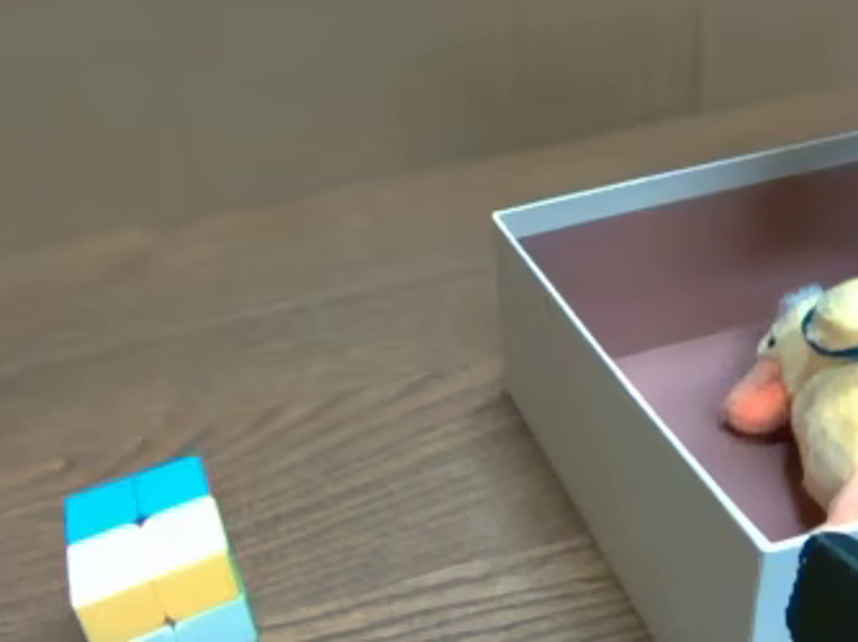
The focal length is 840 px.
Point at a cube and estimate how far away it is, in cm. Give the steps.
Location: (157, 591)
Endpoints: (74, 604), (230, 552)
Apparent size = sqrt((230 - 74)^2 + (604 - 552)^2) = 164 px
Actual size ≈ 4.8 cm
Depth = focal length * actual size / apparent size = 840 * 4.8 / 164 = 24.6 cm
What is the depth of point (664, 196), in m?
0.357
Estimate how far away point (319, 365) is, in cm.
42.9
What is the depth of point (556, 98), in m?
0.630
